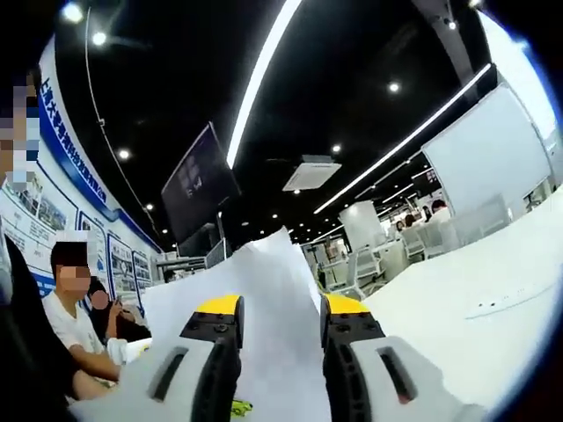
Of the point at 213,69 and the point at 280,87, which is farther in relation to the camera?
the point at 280,87

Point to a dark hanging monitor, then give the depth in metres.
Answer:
(198,185), 0.750 metres

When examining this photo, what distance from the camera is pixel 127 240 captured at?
92.38 inches

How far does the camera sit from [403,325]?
0.976ft

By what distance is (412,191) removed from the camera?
435.3 cm

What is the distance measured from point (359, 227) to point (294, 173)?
2.38 m

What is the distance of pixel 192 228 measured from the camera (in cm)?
82.9

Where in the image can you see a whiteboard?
(488, 149)

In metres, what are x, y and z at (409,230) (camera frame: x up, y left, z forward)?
(-0.317, -2.334, 2.809)

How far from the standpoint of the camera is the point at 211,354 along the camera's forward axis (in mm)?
50

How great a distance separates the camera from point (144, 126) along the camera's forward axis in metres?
1.72

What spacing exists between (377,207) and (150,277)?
607.0 centimetres

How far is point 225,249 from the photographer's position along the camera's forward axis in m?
0.66

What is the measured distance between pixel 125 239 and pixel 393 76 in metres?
4.95

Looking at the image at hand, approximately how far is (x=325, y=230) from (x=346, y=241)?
69.8cm

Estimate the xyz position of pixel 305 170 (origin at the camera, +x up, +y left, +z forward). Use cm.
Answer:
(77.1, -42.9, 328.6)

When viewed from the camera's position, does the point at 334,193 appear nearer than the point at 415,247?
No

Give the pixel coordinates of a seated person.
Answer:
(75, 308)

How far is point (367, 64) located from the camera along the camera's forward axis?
1665 mm

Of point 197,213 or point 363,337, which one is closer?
point 363,337

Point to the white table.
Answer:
(475, 290)
